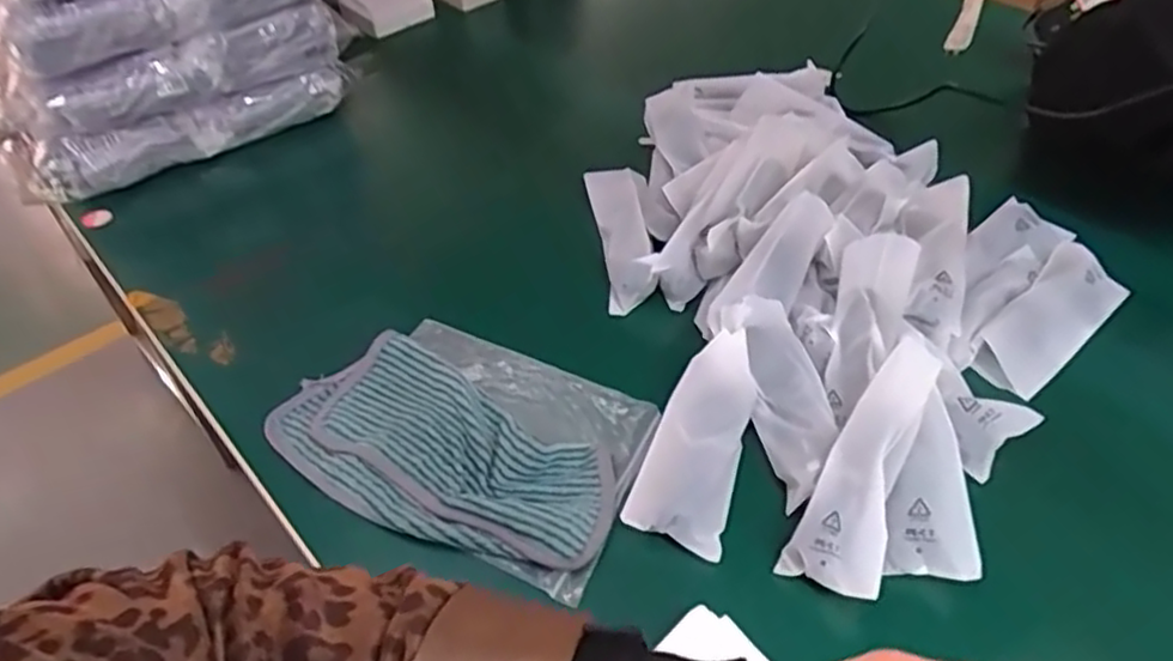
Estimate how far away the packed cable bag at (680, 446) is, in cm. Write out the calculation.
Edges: (742, 330), (657, 533)
Physical span ≈ 14.0 cm
Apparent span = √((742 − 657)² + (533 − 330)²) = 220 px
Focal length ≈ 780 px
Depth = focal length × physical span ÷ apparent span = 780 × 14.0 ÷ 220 = 49.6 cm
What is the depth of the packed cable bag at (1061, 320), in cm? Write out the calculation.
Edges: (1098, 260), (987, 380)
Physical span ≈ 12.0 cm
Apparent span = √((1098 − 987)² + (380 − 260)²) = 163 px
Depth = focal length × physical span ÷ apparent span = 780 × 12.0 ÷ 163 = 57.4 cm
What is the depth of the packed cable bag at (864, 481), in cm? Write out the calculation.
Edges: (909, 335), (827, 588)
Physical span ≈ 15.6 cm
Apparent span = √((909 − 827)² + (588 − 335)²) = 266 px
Depth = focal length × physical span ÷ apparent span = 780 × 15.6 ÷ 266 = 45.7 cm
